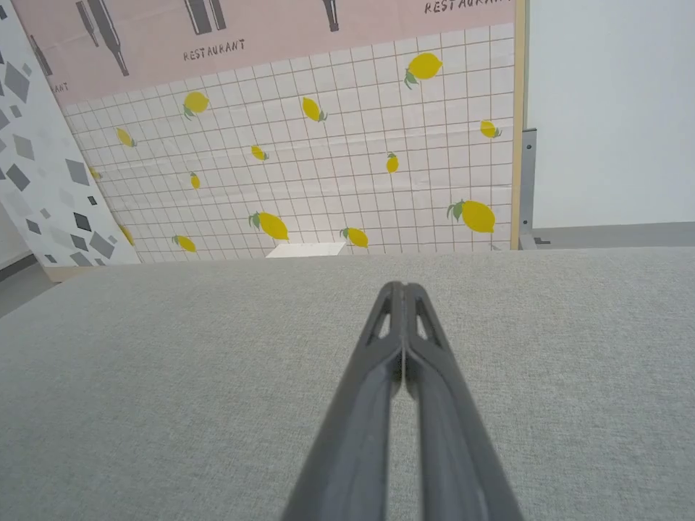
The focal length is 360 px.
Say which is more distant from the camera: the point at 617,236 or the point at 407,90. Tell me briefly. It's the point at 617,236.
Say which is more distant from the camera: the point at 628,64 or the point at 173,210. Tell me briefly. It's the point at 173,210.
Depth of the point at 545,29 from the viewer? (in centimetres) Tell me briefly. 78.8 centimetres from the camera.
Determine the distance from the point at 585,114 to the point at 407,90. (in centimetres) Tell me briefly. Looks like 47.7 centimetres.
